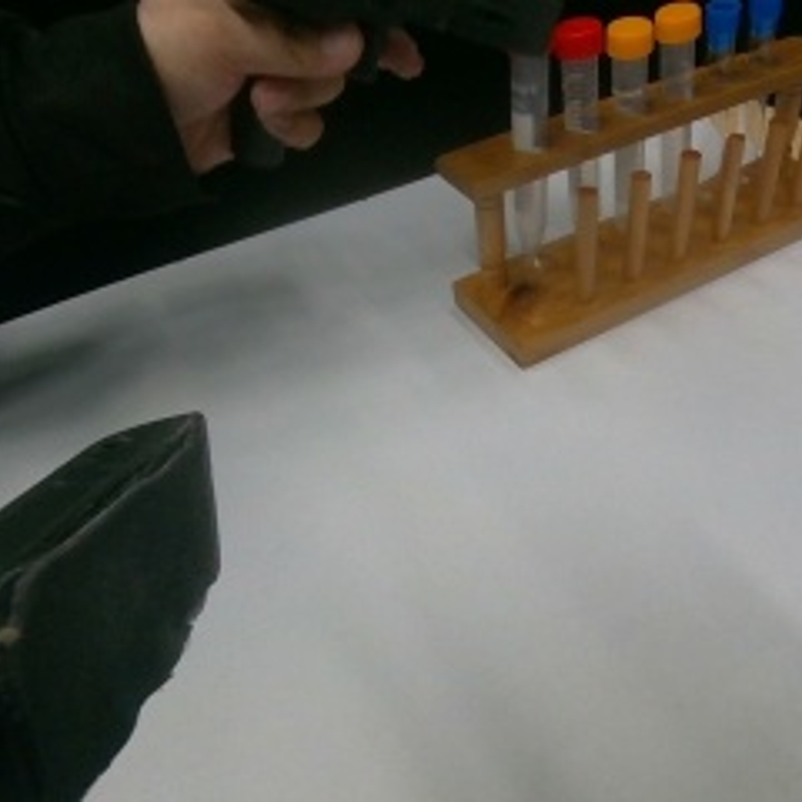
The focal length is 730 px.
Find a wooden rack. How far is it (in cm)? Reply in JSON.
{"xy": [633, 258], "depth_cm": 36.0}
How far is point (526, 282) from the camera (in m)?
0.378
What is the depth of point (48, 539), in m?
0.061
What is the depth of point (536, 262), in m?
0.390
